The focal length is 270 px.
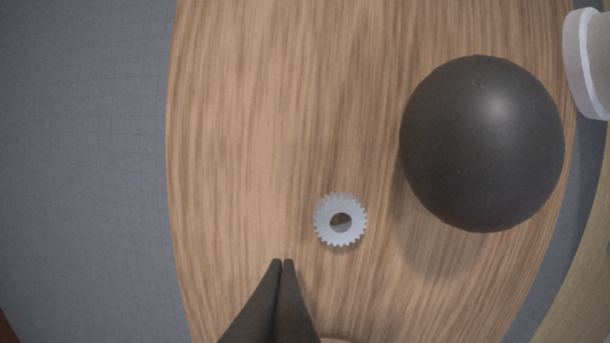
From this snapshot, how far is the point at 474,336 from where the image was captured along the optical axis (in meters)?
0.164

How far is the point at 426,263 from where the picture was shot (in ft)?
0.468

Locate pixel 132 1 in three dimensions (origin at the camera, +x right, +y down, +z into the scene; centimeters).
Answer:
(-9.6, -9.4, 10.5)

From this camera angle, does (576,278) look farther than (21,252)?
Yes

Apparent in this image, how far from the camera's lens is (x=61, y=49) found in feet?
0.351

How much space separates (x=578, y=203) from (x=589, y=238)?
64.93 inches

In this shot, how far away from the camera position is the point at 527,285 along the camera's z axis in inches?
6.08

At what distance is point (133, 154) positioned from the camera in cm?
12.5

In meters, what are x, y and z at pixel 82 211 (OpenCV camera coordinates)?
(-0.147, 0.026, 0.132)

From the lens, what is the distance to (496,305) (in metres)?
0.157

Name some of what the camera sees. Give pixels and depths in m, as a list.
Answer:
- ball [481,144]: 0.063 m
- gear [344,228]: 0.128 m

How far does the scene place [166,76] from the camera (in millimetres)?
116

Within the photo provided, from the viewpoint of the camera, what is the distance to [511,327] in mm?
167

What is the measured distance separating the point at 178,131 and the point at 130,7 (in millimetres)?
80

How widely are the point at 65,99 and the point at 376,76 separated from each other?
0.608ft

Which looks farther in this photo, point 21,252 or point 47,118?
point 21,252

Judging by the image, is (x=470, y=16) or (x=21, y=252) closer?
(x=470, y=16)

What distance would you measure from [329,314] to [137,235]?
0.418 ft
